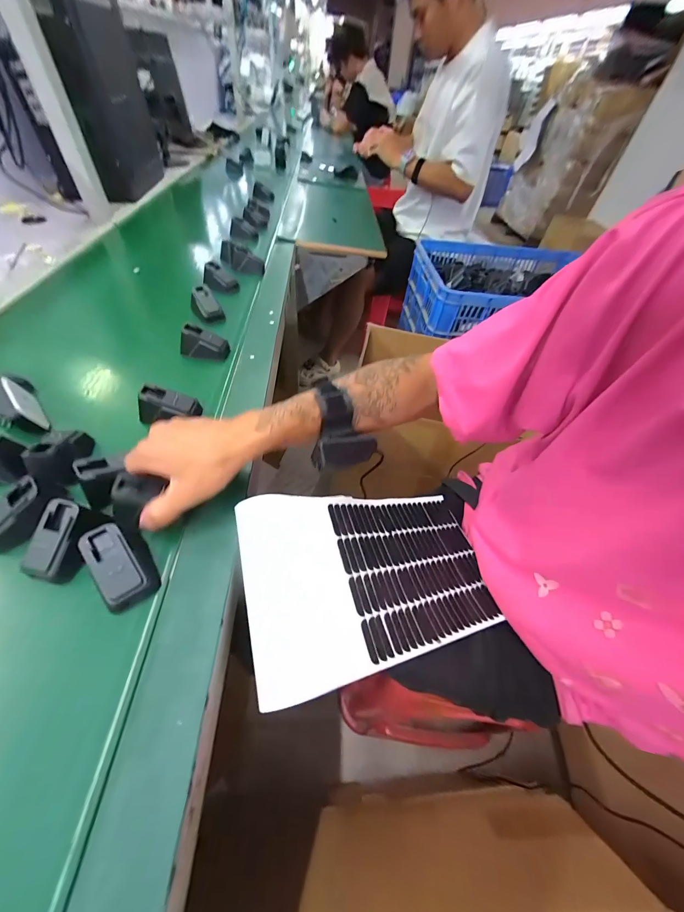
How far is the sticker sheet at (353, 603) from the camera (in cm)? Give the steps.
Edge pixels: (245, 609), (501, 611)
Actual span ≈ 27.1 cm
Apparent span = √((501 - 245)² + (611 - 609)²) = 256 px
Focal length ≈ 320 px
Depth = focal length · actual span / apparent span = 320 · 27.1 / 256 = 33.9 cm
